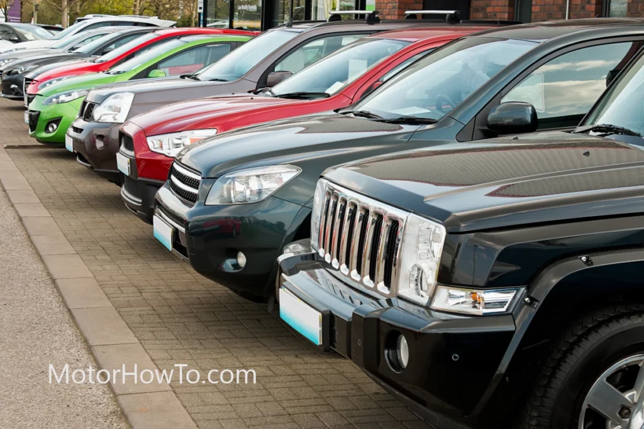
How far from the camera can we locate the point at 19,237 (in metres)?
7.99

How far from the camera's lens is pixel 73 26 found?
25.4 m

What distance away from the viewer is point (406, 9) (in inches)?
635

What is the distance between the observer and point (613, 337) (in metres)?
3.05

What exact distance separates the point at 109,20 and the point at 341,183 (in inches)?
874

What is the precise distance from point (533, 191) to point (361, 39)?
5.02 meters

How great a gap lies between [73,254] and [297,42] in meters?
3.32

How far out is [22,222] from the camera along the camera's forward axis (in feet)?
28.2

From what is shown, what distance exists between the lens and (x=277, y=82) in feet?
27.8

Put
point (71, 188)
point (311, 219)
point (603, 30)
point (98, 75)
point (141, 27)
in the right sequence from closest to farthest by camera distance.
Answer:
point (311, 219) < point (603, 30) < point (71, 188) < point (98, 75) < point (141, 27)

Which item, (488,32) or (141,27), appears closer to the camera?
(488,32)

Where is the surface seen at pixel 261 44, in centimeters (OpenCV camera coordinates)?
(-66, -186, 979)

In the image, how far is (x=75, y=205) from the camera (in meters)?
9.46

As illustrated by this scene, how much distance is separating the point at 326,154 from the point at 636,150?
1912mm

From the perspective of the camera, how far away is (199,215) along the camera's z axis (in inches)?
205

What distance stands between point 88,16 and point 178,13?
910 inches

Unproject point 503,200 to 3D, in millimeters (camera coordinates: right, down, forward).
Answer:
(641, -51, 3166)

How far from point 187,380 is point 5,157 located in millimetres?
9348

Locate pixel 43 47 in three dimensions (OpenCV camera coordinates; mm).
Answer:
(-7320, -4400, 23562)

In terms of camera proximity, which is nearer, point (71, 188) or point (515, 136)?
point (515, 136)

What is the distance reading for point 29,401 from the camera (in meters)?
4.36

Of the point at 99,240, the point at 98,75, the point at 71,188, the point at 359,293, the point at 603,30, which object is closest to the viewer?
the point at 359,293

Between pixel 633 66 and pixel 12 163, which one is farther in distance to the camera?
pixel 12 163
